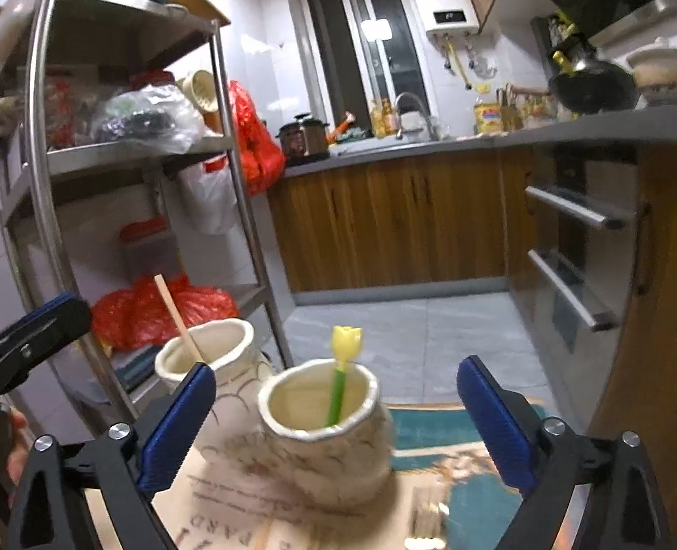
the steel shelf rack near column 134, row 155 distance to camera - 17.8 in
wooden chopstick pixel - column 178, row 319
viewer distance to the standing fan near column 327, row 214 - can't see any standing fan
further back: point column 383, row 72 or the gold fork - point column 383, row 72
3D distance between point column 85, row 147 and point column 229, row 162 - 17.7 in
